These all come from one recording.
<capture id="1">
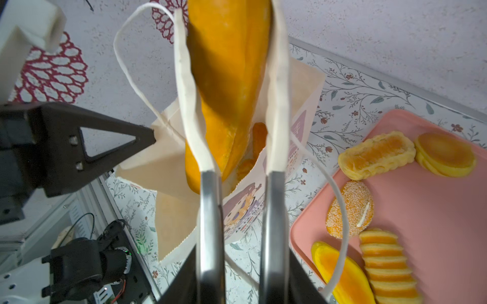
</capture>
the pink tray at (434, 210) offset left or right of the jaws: 357 millimeters to the right
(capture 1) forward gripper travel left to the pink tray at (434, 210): 164 millimeters
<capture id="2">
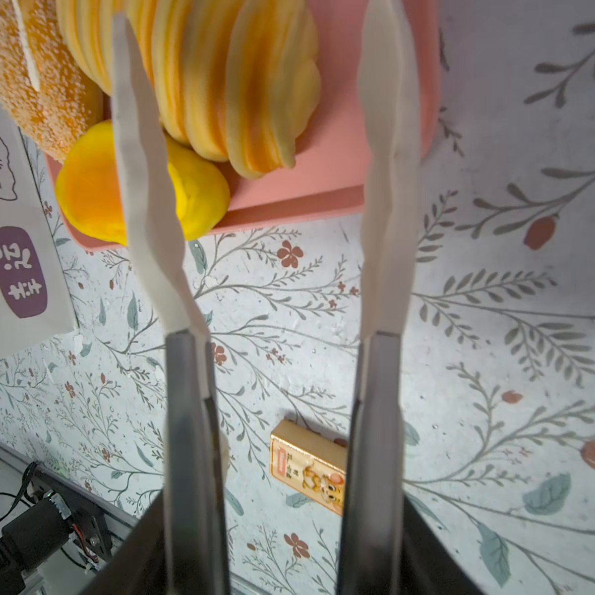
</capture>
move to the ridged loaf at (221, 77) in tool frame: 20 millimeters to the left, 97 millimeters up and 76 millimeters forward
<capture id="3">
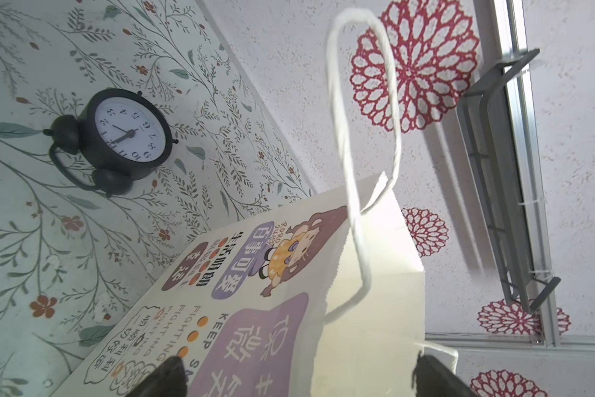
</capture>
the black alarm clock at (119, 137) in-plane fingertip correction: 197 millimeters to the left and 43 millimeters up
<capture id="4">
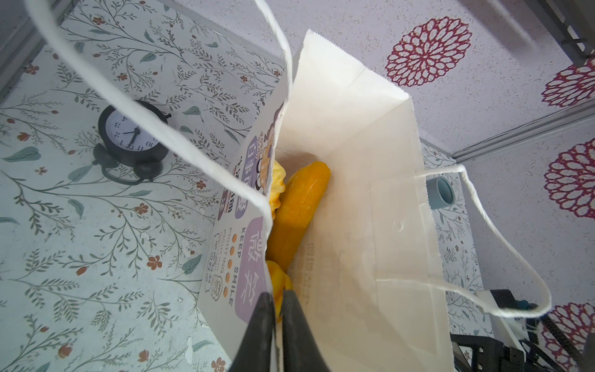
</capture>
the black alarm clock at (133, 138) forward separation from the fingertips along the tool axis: 241 millimeters
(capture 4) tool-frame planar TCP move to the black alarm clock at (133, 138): 210 millimeters to the left and 8 millimeters up
